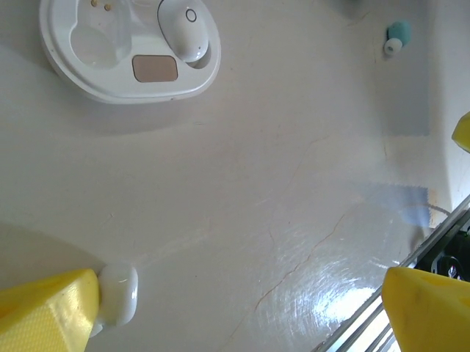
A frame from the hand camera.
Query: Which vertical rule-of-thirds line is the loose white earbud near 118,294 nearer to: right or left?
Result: Left
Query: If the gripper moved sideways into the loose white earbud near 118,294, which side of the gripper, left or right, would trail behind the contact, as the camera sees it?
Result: Right
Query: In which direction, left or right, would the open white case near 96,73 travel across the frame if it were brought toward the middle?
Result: Right
